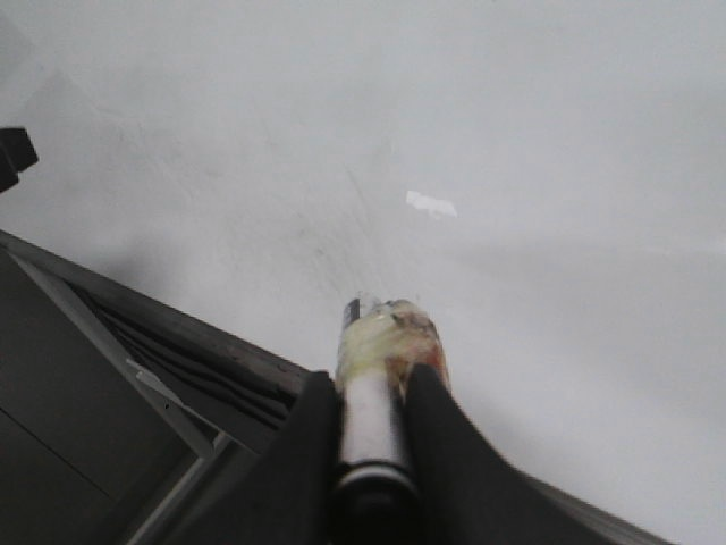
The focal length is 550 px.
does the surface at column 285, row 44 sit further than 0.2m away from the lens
Yep
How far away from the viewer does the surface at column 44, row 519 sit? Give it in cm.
113.2cm
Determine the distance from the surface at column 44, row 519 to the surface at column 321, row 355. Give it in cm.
109.7cm
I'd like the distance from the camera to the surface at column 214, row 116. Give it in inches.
16.3in
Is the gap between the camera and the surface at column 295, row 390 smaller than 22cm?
Nope
